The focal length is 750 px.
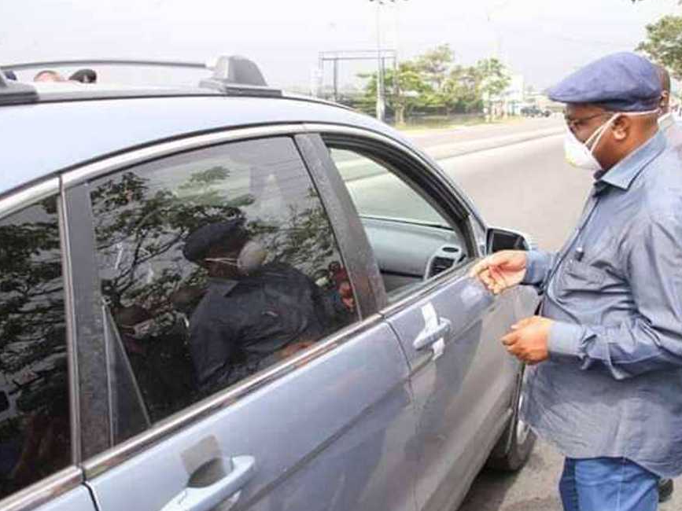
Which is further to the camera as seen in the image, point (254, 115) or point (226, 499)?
point (254, 115)

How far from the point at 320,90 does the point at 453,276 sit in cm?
4717

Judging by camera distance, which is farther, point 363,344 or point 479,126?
point 479,126

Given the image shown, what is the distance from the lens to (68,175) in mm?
1337

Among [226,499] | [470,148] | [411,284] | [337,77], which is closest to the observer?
[226,499]

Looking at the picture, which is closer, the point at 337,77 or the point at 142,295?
the point at 142,295

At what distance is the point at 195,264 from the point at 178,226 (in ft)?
0.35

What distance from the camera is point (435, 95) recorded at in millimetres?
77192

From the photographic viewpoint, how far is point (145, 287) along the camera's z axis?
5.13 ft

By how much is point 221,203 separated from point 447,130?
172ft

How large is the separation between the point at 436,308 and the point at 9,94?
4.98 feet

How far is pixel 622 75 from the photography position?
1987 millimetres

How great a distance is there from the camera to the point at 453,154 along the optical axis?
23773 millimetres

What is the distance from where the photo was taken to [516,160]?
22814mm

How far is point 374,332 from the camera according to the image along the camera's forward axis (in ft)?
6.84

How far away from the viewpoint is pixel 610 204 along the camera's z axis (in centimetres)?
207

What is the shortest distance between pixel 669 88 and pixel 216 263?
12.5 ft

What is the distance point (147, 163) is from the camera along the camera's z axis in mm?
1542

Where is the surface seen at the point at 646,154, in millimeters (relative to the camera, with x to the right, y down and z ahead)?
(835, -276, 2040)

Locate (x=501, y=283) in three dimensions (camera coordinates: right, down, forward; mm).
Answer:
(564, 98, 2622)

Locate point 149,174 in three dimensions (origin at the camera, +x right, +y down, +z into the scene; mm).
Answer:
(-402, -169, 1560)

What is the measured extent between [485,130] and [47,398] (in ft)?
175

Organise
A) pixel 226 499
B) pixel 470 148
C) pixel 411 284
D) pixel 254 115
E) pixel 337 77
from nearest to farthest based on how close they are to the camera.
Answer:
pixel 226 499 → pixel 254 115 → pixel 411 284 → pixel 470 148 → pixel 337 77
